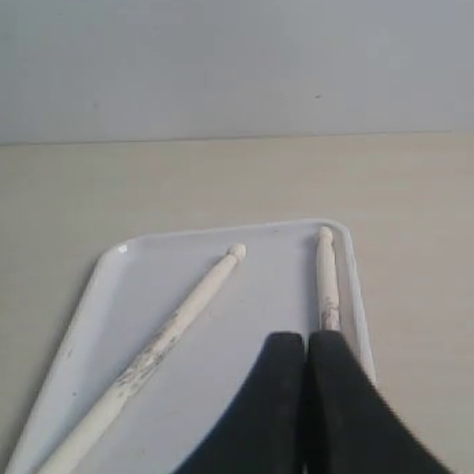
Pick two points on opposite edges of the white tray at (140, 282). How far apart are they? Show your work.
Actual size ≈ 24.8 cm
Edge pixels: (20, 436), (351, 252)
Size in pixels = √((351 - 20)² + (436 - 252)²) = 379 px
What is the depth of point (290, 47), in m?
0.657
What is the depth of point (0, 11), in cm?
68.7
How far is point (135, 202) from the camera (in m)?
0.617
